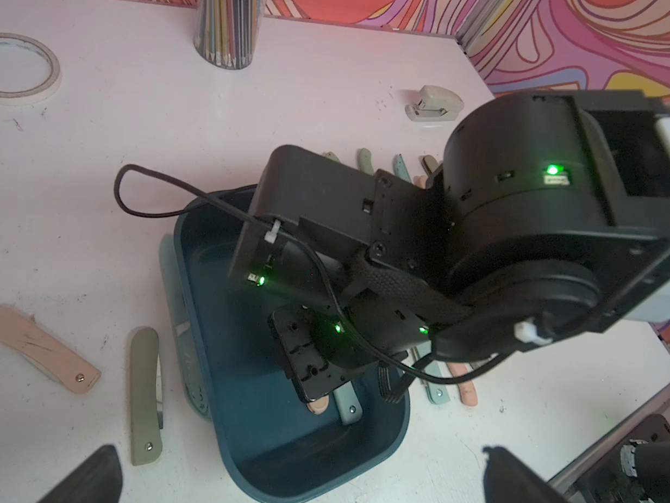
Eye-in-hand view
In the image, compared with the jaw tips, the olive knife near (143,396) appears higher.
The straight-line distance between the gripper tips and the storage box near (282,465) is 22.9 centimetres.
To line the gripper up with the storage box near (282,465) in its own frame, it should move 1.2 centimetres left and 18.6 centimetres down.
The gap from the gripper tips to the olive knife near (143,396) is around 24.0 centimetres.
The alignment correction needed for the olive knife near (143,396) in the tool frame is 12.4 centimetres left and 13.7 centimetres down.
